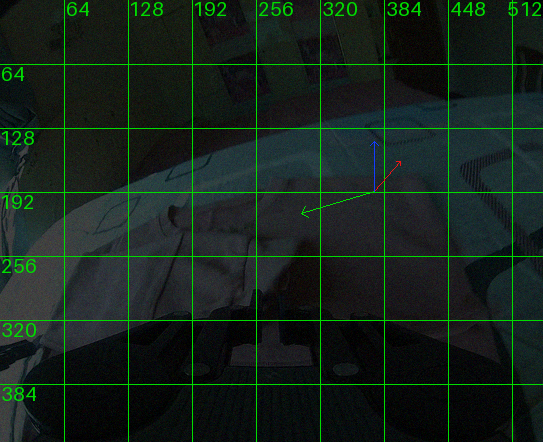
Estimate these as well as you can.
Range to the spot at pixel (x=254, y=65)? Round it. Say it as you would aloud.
One hundred ninety-five centimetres.
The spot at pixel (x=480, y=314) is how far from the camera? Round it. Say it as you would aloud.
Thirteen centimetres.
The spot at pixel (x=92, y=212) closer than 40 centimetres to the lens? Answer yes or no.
No.
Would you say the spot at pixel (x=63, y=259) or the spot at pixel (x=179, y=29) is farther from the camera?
The spot at pixel (x=179, y=29).
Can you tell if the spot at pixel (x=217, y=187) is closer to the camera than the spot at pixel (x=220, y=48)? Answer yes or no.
Yes.
